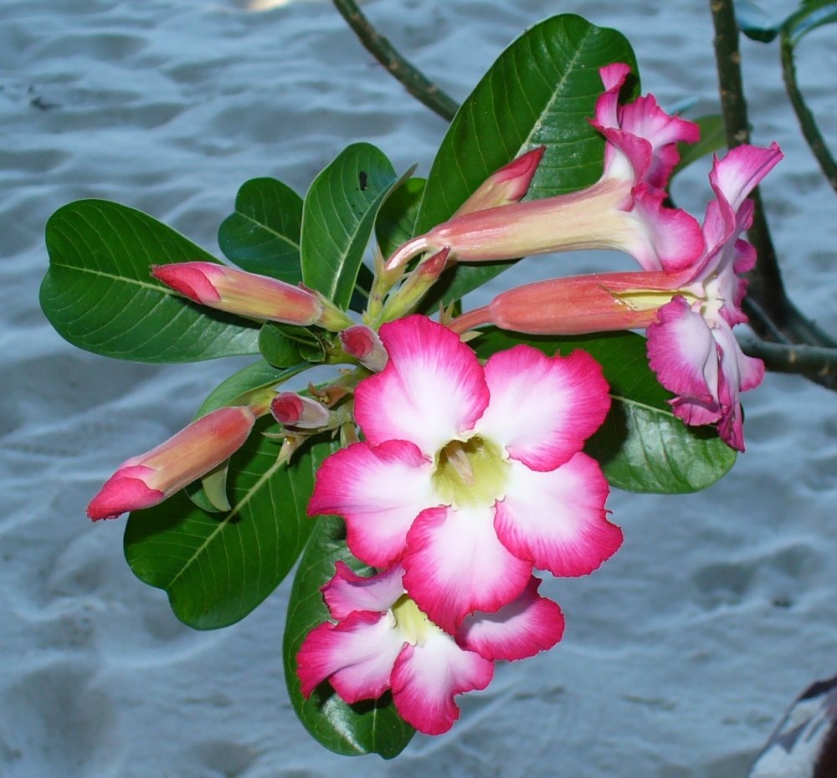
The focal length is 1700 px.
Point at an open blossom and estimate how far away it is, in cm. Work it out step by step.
Position in the image: (668, 304)
Endpoints: (459, 331), (753, 263)
Span in pixels = √((753 - 459)² + (331 - 263)²) = 302 px
True span ≈ 5.3 cm
Depth = focal length × true span / span in pixels = 1700 × 5.3 / 302 = 29.8 cm
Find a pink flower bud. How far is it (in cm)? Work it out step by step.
Position in the image: (240, 292)
Endpoints: (151, 268), (322, 312)
Span in pixels = √((322 - 151)² + (312 - 268)²) = 177 px
True span ≈ 3.2 cm
Depth = focal length × true span / span in pixels = 1700 × 3.2 / 177 = 30.7 cm
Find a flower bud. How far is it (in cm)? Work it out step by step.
Position in the image: (172, 463)
Endpoints: (87, 514), (253, 414)
Span in pixels = √((253 - 87)² + (514 - 414)²) = 194 px
True span ≈ 3.4 cm
Depth = focal length × true span / span in pixels = 1700 × 3.4 / 194 = 29.8 cm
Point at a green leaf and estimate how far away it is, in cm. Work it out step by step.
Position in the image: (526, 122)
Endpoints: (428, 303), (598, 27)
Span in pixels = √((598 - 428)² + (303 - 27)²) = 324 px
True span ≈ 6.7 cm
Depth = focal length × true span / span in pixels = 1700 × 6.7 / 324 = 35.2 cm
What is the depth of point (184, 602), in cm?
36.0
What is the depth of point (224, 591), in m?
0.363
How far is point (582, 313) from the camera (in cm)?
30.5
